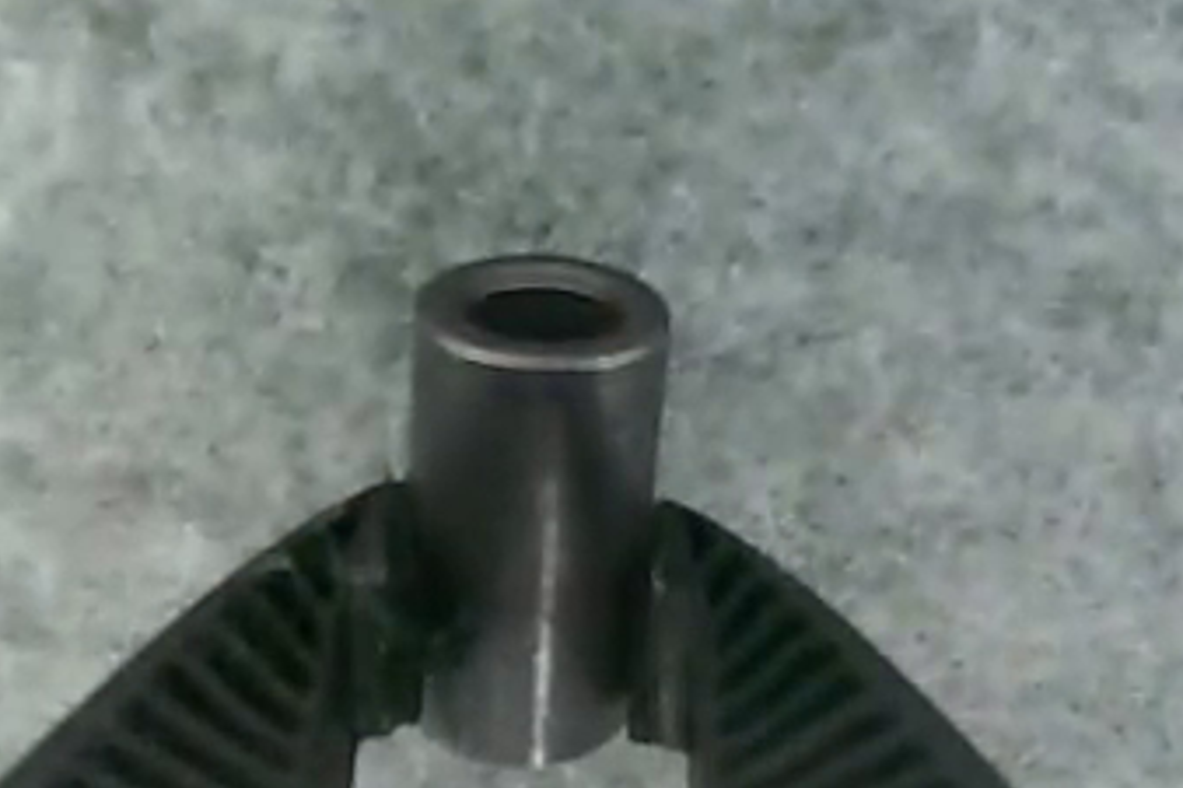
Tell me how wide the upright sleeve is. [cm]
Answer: 1.8 cm.
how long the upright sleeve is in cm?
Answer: 4.0 cm.
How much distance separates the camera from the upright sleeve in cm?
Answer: 11.1 cm.
